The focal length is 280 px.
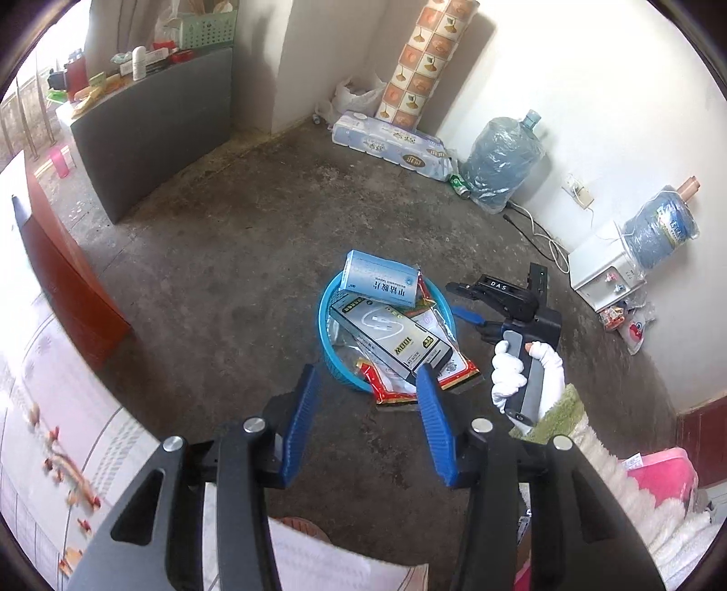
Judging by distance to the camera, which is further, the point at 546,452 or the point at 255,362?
the point at 255,362

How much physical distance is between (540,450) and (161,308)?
74.3 cm

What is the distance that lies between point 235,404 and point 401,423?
1.255ft

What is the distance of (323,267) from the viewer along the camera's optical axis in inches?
29.05

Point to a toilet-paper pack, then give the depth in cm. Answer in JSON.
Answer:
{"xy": [390, 146], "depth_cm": 96.9}

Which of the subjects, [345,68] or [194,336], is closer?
[194,336]

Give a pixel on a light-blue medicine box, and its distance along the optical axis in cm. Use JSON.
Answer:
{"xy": [380, 280], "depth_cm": 48.0}

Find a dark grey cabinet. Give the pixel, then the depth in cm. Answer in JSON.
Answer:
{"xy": [154, 136], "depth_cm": 53.2}

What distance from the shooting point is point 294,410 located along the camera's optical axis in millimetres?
87

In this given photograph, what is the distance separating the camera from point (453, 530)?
51.7 cm

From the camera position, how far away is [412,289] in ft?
1.620

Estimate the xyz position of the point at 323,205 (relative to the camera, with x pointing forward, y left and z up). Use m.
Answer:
(0.833, 0.127, 0.318)

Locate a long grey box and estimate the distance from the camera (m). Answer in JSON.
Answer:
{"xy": [390, 337], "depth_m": 0.459}

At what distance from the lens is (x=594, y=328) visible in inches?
40.11

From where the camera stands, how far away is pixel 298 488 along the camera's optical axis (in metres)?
0.491

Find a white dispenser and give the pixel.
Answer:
(604, 267)

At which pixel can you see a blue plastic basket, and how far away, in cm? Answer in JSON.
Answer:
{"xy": [323, 313], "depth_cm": 45.0}

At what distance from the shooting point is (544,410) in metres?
0.258

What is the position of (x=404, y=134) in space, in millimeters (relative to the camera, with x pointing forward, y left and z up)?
(999, -168, 713)

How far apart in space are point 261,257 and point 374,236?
342 millimetres

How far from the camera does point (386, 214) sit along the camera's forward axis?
0.893 m

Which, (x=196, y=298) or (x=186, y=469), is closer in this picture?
(x=186, y=469)

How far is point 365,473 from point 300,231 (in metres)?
0.652
